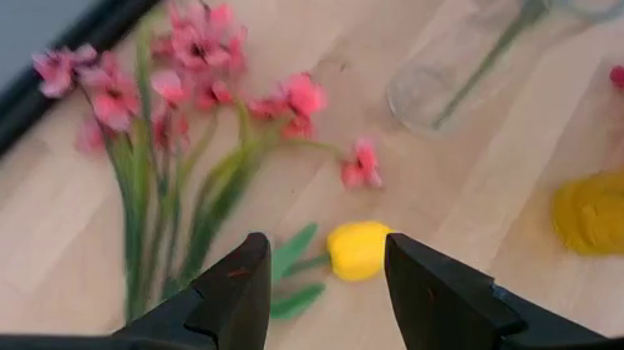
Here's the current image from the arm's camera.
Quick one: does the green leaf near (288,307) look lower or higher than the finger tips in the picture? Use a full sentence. In the picture, the green leaf near (288,307) appears lower than the finger tips.
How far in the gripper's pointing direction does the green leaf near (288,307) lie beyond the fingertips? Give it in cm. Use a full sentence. The approach depth from the fingertips to the green leaf near (288,307) is about 11.9 cm.
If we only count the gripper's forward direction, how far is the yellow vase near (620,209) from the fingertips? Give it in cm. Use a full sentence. The forward distance from the fingertips along the gripper's pointing direction to the yellow vase near (620,209) is 13.6 cm.
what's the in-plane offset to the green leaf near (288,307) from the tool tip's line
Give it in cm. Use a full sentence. The end effector points straight at the green leaf near (288,307) after shifting 1.4 cm to the left and 10.3 cm down.
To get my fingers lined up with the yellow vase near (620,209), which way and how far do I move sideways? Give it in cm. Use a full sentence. With respect to the gripper tips, the lateral displacement of the yellow vase near (620,209) is 19.6 cm to the right.
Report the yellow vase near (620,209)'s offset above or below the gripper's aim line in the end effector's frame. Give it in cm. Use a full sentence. In the tool frame, the vertical correction needed to align with the yellow vase near (620,209) is 4.3 cm down.
